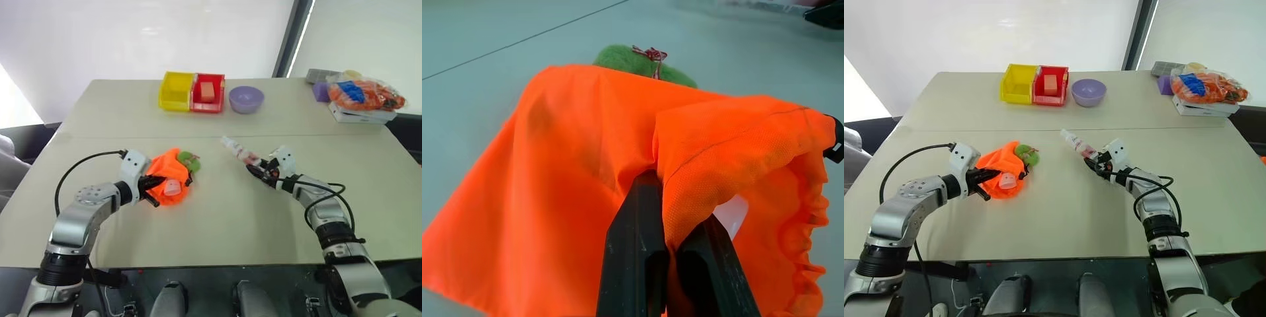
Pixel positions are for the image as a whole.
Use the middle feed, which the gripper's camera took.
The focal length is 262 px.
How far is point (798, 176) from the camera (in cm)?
10.3
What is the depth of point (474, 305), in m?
0.12
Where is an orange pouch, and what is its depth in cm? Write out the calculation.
Pixel: (586, 178)
Endpoints: (456, 190), (821, 190)
Apparent span = 821 − 456 = 365 px
Real span ≈ 17.0 cm
Distance from the camera = focal length × real span / apparent span = 262 × 17.0 / 365 = 12.2 cm
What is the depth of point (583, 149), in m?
0.12
